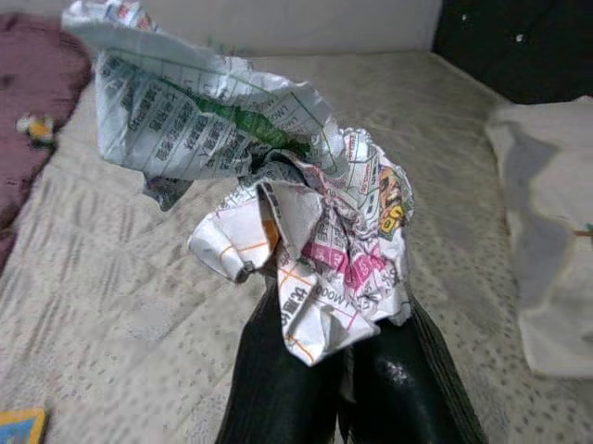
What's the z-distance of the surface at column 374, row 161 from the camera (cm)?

9.2 centimetres

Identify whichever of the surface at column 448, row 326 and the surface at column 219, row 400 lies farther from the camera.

the surface at column 448, row 326

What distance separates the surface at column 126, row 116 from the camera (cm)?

6.9 centimetres

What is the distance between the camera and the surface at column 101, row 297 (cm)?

53.9 centimetres

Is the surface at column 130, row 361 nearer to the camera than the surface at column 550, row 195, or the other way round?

the surface at column 130, row 361

